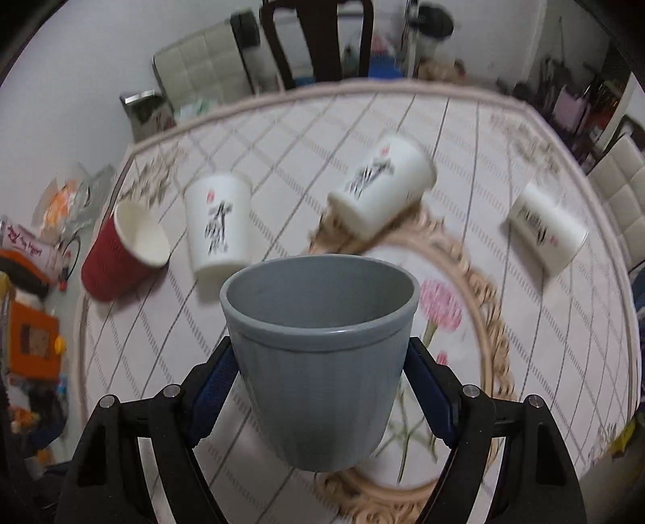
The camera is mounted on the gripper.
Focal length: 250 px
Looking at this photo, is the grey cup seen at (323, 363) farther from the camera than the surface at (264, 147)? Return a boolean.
False
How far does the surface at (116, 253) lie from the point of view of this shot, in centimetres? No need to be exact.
Roughly 18 cm.
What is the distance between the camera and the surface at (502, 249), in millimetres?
Roughly 213 mm.
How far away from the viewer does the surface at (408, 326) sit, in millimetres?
Roughly 88 mm.
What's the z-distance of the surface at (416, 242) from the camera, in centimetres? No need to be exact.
Roughly 23 cm.
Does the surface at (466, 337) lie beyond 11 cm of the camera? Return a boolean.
True
